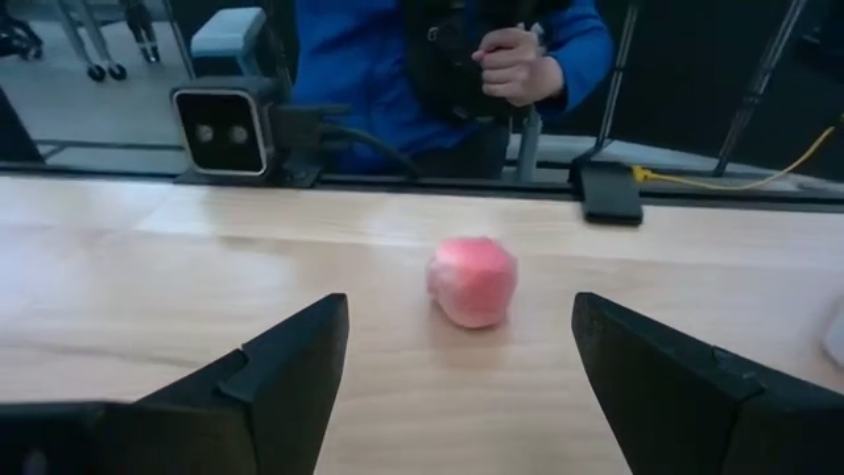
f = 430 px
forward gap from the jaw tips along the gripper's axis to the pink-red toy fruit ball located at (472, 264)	28 millimetres
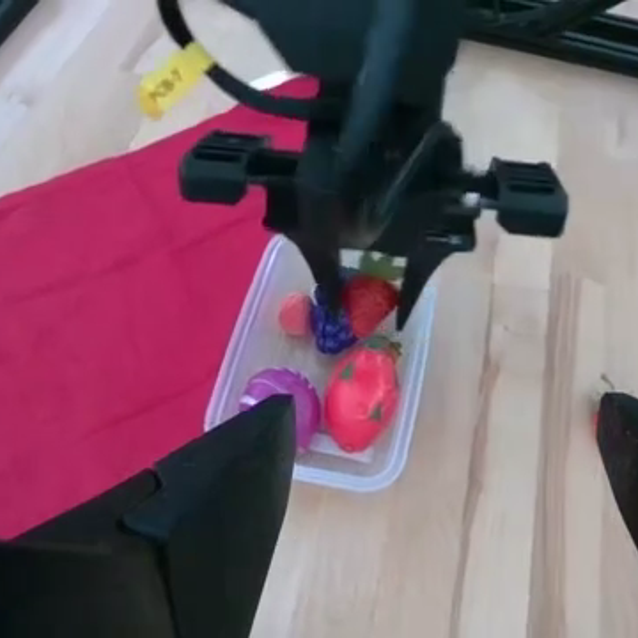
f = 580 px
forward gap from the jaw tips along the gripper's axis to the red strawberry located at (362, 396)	227 millimetres
